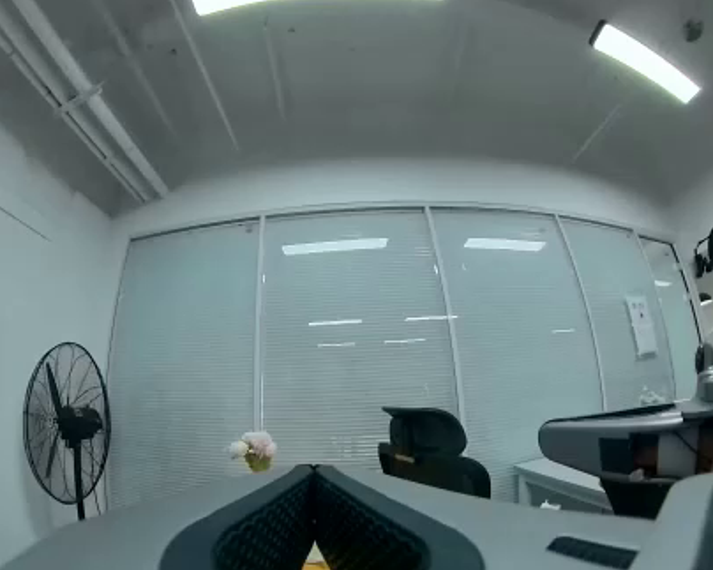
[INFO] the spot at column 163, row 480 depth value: 104.2cm
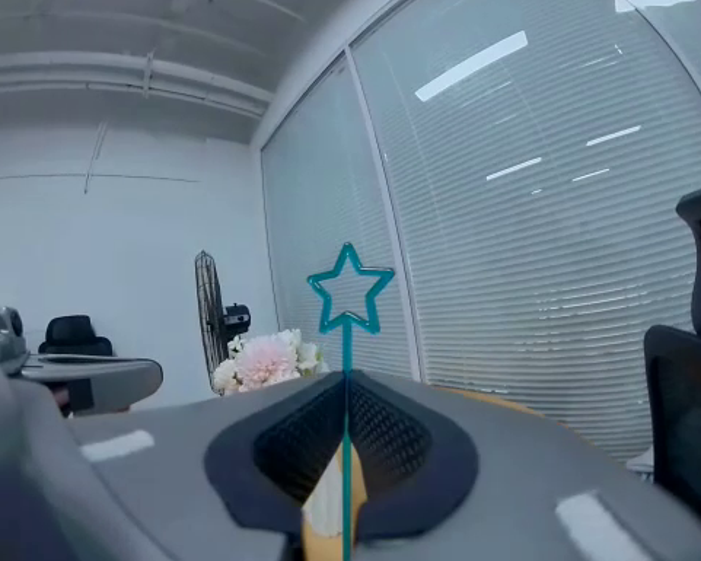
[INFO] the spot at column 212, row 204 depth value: 152.6cm
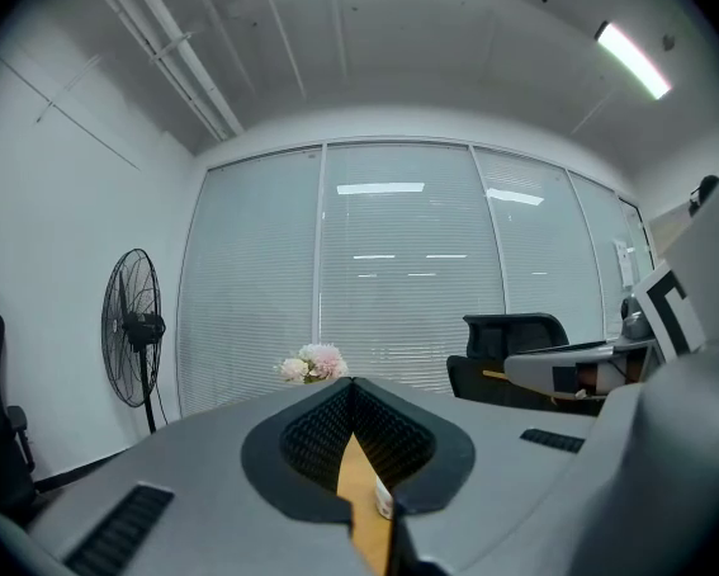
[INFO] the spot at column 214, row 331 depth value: 107.5cm
